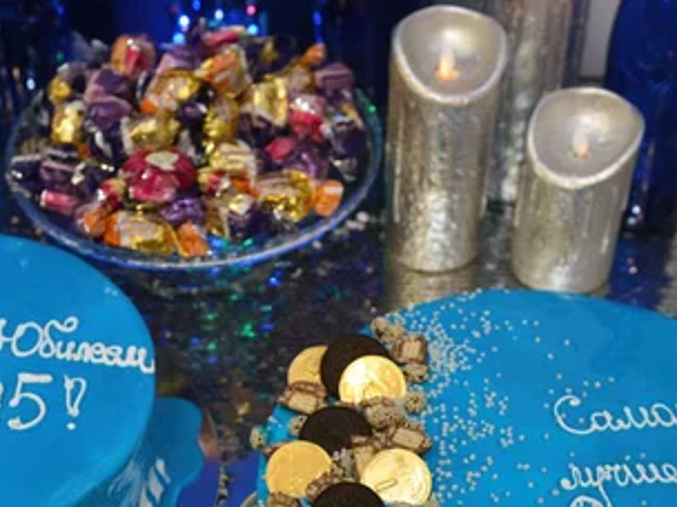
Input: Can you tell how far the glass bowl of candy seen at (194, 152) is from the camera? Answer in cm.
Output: About 138.8 cm
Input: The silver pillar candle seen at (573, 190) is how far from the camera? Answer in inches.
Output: About 51.2 in
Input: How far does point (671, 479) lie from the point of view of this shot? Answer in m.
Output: About 1.136 m
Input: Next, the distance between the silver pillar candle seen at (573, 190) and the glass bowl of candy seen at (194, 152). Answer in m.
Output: About 0.253 m
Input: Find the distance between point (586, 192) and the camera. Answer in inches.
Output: About 51.2 in
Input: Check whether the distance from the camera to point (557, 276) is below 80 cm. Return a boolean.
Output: False
